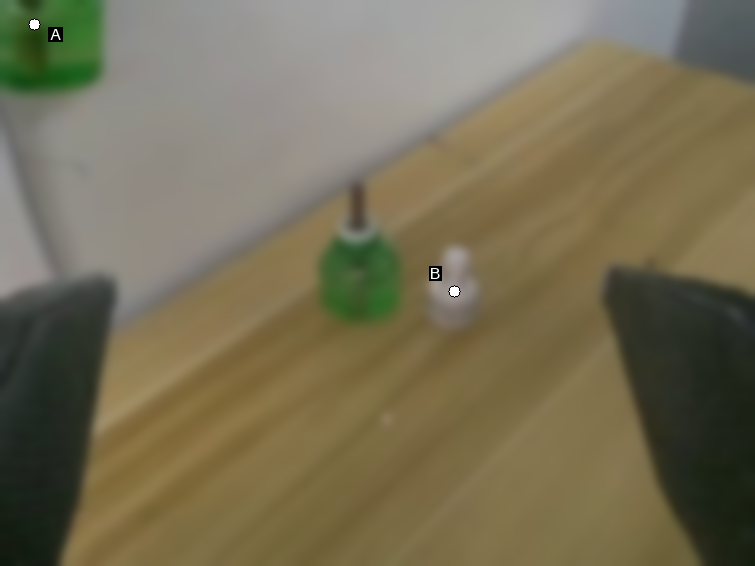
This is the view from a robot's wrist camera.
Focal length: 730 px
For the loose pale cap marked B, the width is 2.5 cm.
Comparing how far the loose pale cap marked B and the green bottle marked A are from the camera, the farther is the loose pale cap.
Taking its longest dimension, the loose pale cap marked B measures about 4.2 cm.
